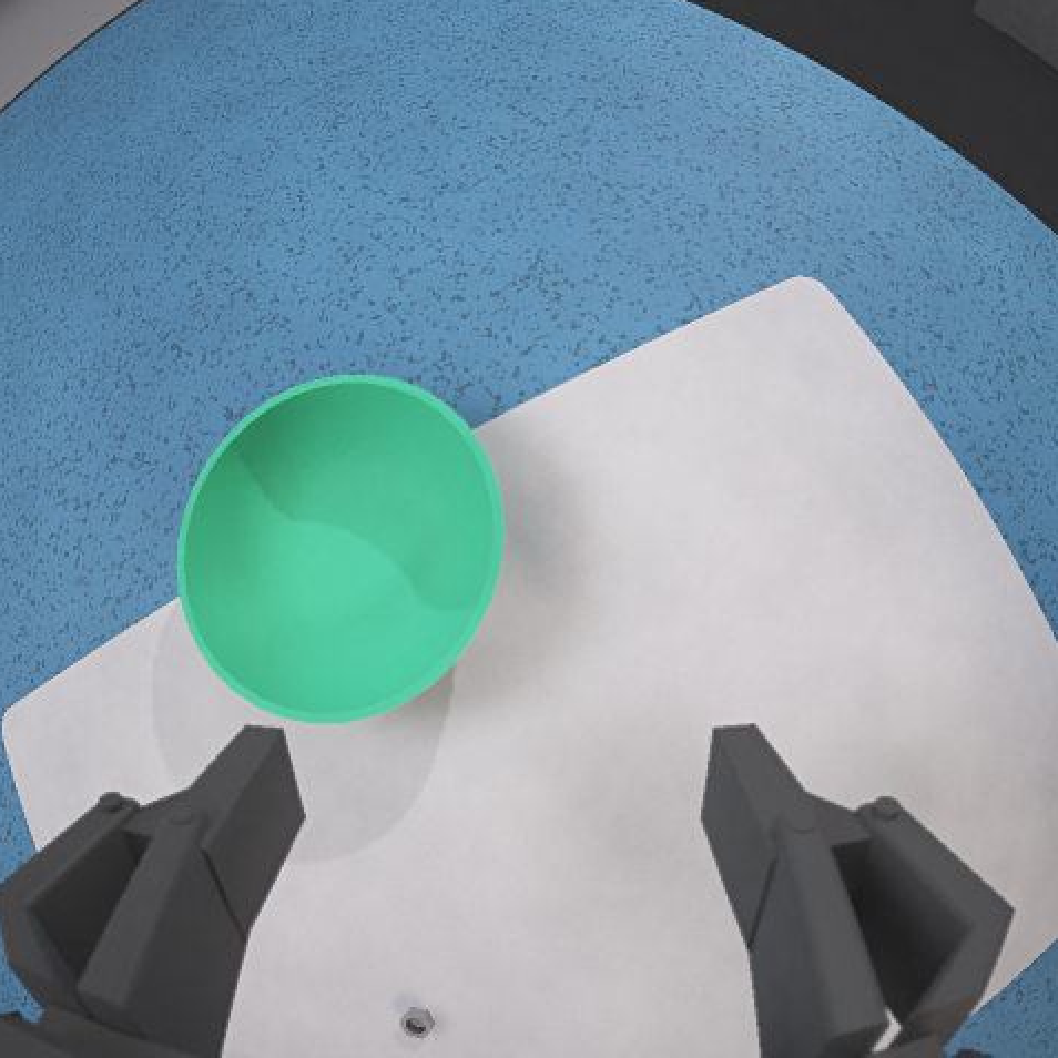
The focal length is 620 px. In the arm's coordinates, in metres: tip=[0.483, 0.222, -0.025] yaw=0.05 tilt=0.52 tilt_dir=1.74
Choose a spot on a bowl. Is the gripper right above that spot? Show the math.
Bowl: at (340, 548)
Where the gripper would land: (527, 755)
Offset right in the image ≈ -0.060 m
Offset up in the image ≈ 0.065 m
Image right, in the arm's axes = (cos(yaw), sin(yaw)) = (cos(0.05), sin(0.05)) = (0.999, 0.050)
Image up, in the arm's axes = (-sin(yaw), cos(yaw)) = (-0.050, 0.999)
Move = offset right * image right + offset up * image up = -0.060 * (0.999, 0.050) + 0.065 * (-0.050, 0.999) = (-0.063, 0.062) m
New position = tip + move = (0.483, 0.222) + (-0.063, 0.062) = (0.420, 0.284) m
Length of the move = sqrt((-0.063)^2 + 0.062^2) = 0.088 m
Lined up (within 0.02 m)? 0.088 >= 0.02, so no
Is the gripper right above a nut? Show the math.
Nut: at (418, 1030)
Where the gripper would land: (527, 755)
Offset right in the image ≈ -0.037 m
Offset up in the image ≈ -0.096 m
Image right, in the arm's axes = (cos(yaw), sin(yaw)) = (cos(0.05), sin(0.05)) = (0.999, 0.050)
Image up, in the arm's axes = (-sin(yaw), cos(yaw)) = (-0.050, 0.999)
Move = offset right * image right + offset up * image up = -0.037 * (0.999, 0.050) + (-0.096) * (-0.050, 0.999) = (-0.032, -0.098) m
New position = tip + move = (0.483, 0.222) + (-0.032, -0.098) = (0.451, 0.124) m
Length of the move = sqrt((-0.032)^2 + (-0.098)^2) = 0.103 m
Lined up (within 0.02 m)? 0.103 >= 0.02, so no
